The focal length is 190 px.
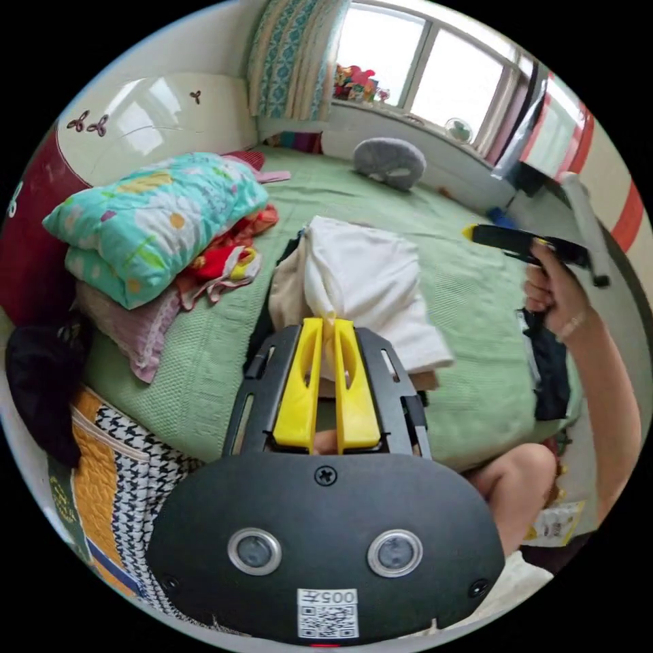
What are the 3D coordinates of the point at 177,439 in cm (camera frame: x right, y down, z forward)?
(-27.3, 19.4, 24.3)

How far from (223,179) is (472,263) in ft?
3.049

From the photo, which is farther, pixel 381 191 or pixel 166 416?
pixel 381 191

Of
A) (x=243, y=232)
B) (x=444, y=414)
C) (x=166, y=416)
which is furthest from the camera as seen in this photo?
(x=243, y=232)

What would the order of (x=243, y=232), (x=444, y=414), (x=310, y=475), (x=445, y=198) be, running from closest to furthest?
1. (x=310, y=475)
2. (x=444, y=414)
3. (x=243, y=232)
4. (x=445, y=198)

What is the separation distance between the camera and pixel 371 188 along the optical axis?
34.55 inches

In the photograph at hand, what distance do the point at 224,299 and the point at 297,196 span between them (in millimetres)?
563

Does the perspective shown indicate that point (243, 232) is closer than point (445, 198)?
Yes

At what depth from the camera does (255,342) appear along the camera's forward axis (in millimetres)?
334

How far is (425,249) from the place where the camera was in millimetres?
613

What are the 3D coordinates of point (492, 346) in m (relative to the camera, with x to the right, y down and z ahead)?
(0.498, 0.049, 0.459)

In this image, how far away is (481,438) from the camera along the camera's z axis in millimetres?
322

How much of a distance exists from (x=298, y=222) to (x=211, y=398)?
567 millimetres

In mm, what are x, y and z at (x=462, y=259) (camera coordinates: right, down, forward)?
(562, -299, 658)

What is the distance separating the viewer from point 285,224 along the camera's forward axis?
557 mm

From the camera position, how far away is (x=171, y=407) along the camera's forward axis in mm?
254

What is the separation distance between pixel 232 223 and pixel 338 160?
1.254 meters

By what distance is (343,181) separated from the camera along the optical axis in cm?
84.3

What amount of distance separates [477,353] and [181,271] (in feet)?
2.480

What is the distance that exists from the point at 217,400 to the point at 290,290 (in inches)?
8.98

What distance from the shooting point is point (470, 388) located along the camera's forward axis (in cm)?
38.0

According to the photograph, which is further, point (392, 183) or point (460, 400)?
point (392, 183)

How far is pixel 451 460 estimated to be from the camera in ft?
1.049
